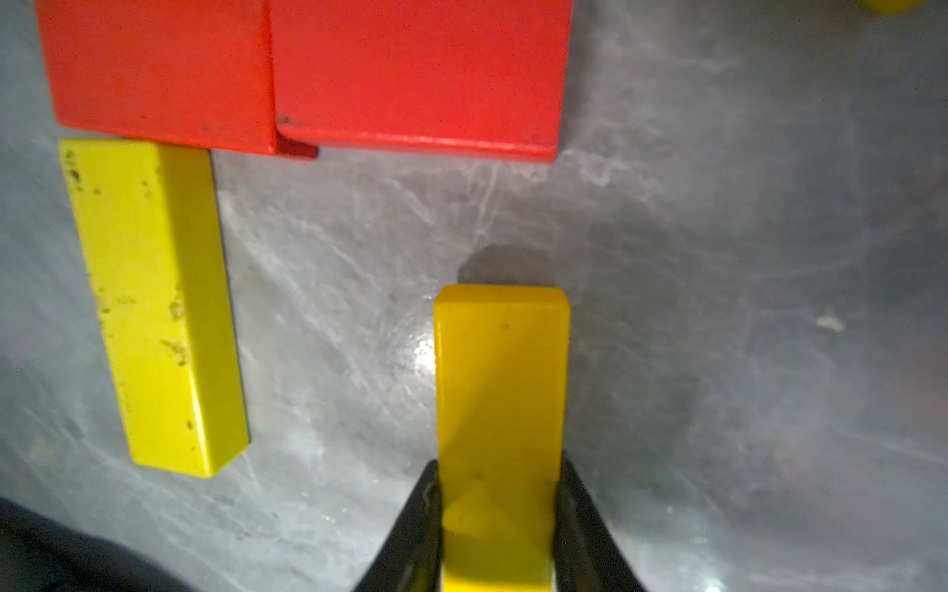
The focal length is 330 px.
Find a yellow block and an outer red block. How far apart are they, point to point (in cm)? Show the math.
Yellow block: at (139, 186), depth ≈ 8.1 cm
Outer red block: at (416, 75), depth ≈ 6.5 cm
Offset across the image ≈ 7.3 cm
Depth offset = 8.1 − 6.5 = 1.6 cm
Distance = √(offset across the image² + depth offset²) = √(7.3² + 1.6²) = 7.5 cm
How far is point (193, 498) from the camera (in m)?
0.124
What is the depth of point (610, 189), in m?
0.078
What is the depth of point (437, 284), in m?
0.089
